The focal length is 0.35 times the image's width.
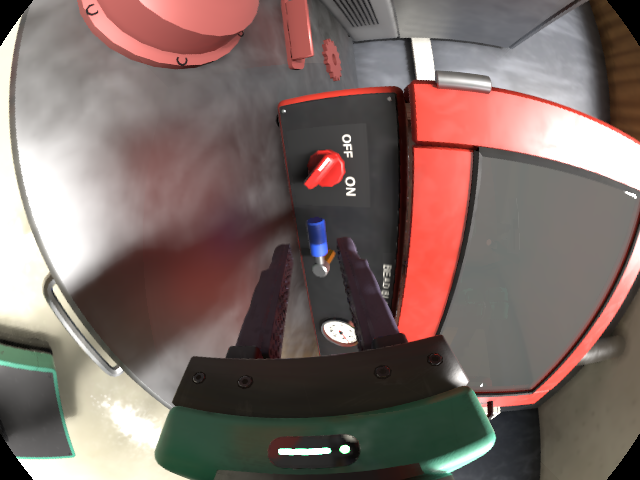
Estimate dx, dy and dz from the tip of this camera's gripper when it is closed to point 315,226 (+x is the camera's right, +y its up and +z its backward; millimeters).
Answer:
(0, 19, -18)

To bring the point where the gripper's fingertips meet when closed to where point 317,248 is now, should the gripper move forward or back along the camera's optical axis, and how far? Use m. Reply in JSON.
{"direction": "forward", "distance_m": 0.028}

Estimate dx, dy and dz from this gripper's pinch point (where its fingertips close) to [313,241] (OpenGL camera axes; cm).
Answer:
(-0.1, 0.7, -2.5)

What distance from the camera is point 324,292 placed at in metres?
0.272

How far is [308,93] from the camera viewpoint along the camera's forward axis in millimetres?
258

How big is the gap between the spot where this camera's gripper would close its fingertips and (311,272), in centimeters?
10.1

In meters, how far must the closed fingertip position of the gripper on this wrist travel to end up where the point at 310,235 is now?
0.027

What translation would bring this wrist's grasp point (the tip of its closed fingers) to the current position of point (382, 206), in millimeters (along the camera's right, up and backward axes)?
(60, 38, -26)

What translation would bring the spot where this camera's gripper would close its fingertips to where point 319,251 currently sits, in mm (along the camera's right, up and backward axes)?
(4, -2, -29)

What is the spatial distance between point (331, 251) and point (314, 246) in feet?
0.136

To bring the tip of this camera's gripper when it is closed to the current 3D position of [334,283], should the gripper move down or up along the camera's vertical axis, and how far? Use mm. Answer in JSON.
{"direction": "down", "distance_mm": 43}

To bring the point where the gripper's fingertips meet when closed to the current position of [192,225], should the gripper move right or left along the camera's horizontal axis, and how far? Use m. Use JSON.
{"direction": "left", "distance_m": 0.079}

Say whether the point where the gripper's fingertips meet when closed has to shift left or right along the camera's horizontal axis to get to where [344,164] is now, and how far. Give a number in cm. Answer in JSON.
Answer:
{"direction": "right", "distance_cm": 2.5}

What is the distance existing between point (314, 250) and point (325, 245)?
0.011 metres

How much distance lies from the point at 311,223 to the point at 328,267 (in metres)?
0.050

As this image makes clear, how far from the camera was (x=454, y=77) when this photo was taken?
0.334ft

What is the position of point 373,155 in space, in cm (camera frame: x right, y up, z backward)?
(4.5, 7.1, -17.6)

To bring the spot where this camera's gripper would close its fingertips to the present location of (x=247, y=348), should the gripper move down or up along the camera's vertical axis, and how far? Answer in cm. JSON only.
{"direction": "down", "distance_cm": 3.1}

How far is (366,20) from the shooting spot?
29.6 centimetres

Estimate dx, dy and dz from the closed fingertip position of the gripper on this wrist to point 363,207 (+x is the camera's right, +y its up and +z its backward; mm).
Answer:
(44, 38, -34)
